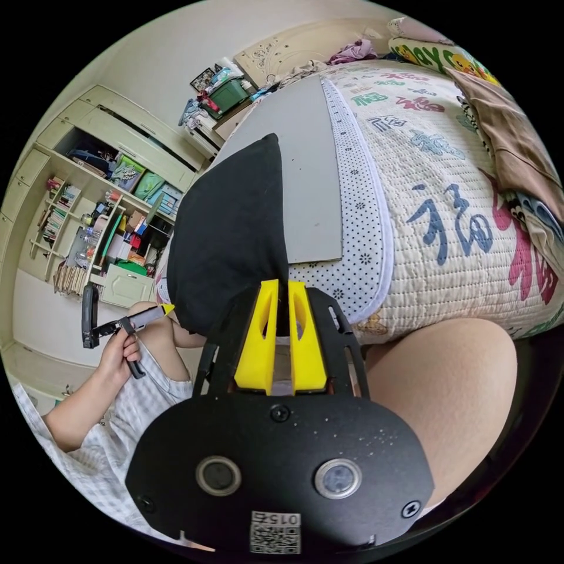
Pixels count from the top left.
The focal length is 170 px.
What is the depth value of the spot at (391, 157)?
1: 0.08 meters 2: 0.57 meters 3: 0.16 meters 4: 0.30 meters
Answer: 3
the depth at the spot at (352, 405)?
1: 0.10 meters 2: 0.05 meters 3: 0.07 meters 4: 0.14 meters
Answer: 2
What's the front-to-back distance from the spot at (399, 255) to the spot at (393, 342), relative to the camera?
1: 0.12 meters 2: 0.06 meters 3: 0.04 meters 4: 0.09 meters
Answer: 3
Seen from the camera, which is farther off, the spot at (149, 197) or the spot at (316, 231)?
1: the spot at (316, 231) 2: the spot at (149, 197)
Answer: 2
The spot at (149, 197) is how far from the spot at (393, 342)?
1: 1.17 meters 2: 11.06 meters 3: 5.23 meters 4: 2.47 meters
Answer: 4
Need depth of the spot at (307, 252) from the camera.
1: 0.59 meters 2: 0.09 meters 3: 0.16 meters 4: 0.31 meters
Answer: 3
